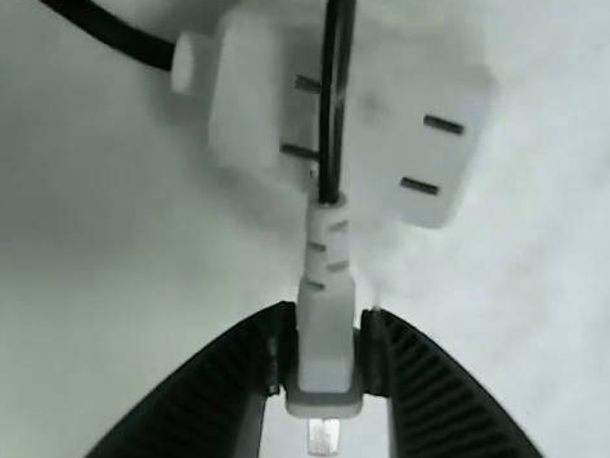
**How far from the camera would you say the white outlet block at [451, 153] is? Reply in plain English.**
Looking through the camera, the white outlet block at [451, 153] is about 4.3 in away.

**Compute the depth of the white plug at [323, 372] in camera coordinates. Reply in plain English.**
The image puts the white plug at [323, 372] at a depth of 4.6 in.

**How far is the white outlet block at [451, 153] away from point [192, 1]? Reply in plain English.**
In the real scene, the white outlet block at [451, 153] and point [192, 1] are separated by 2.3 in, point to point.

